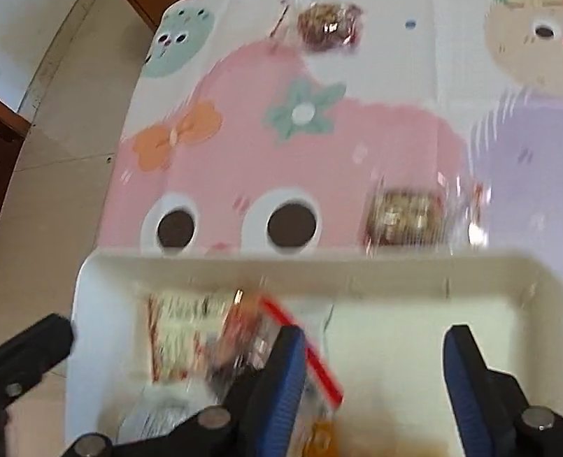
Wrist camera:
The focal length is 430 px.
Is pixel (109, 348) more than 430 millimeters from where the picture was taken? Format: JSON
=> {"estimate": false}
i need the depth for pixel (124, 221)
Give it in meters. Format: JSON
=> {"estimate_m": 0.406}
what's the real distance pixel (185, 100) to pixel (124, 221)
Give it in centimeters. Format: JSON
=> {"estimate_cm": 13.8}
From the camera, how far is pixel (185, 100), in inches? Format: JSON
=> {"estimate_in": 16.9}
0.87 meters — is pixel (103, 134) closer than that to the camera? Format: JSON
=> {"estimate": false}
